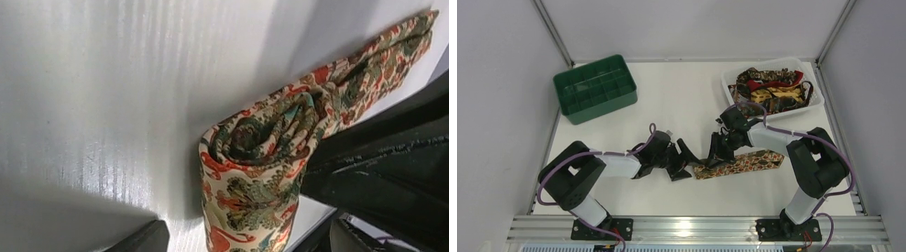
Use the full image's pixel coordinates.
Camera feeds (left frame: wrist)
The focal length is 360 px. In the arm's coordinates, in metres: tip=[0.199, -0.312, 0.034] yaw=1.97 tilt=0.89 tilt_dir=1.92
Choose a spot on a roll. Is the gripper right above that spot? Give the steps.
Roll: at (249, 183)
Going straight down, the gripper lands at: (243, 219)
Error right in the image ~ 0.002 m
Error up in the image ~ 0.025 m
Image right, in the arm's axes = (cos(yaw), sin(yaw)) = (cos(1.97), sin(1.97)) = (-0.389, 0.921)
Image up, in the arm's axes = (-sin(yaw), cos(yaw)) = (-0.921, -0.389)
Move = error right * image right + error up * image up = 0.002 * (-0.389, 0.921) + 0.025 * (-0.921, -0.389) = (-0.024, -0.008) m
Goal = tip + move = (0.199, -0.312) + (-0.024, -0.008) = (0.175, -0.320) m
Distance to move = sqrt((-0.024)**2 + (-0.008)**2) = 0.025 m
Lined up (within 0.02 m)? 0.025 >= 0.02, so no
